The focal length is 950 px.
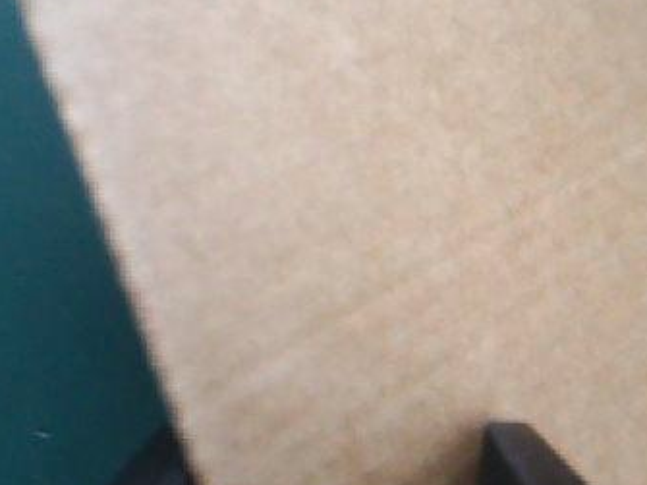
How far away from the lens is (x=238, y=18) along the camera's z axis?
0.339ft

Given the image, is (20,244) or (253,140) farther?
(20,244)

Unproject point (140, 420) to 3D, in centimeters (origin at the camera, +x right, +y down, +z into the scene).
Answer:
(-4.1, 4.0, 21.8)

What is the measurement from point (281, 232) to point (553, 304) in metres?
0.047

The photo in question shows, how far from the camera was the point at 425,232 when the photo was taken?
0.389ft

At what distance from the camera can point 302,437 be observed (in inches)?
4.23

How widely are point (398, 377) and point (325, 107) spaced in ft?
0.111

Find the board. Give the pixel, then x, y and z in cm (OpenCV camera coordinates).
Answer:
(391, 215), at (0.8, -0.3, 11.5)

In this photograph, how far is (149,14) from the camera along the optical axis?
3.83 inches

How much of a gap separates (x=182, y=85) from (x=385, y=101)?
2.7 centimetres

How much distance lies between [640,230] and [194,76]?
8.0 centimetres

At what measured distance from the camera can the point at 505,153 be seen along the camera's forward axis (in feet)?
0.419

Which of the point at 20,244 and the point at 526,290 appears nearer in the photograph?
the point at 526,290

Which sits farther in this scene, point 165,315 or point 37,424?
point 37,424

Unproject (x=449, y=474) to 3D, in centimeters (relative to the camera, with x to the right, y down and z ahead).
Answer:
(1.6, 2.9, 12.1)

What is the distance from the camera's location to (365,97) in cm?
11.3

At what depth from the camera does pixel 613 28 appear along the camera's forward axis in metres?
0.144

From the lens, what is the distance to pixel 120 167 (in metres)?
0.095
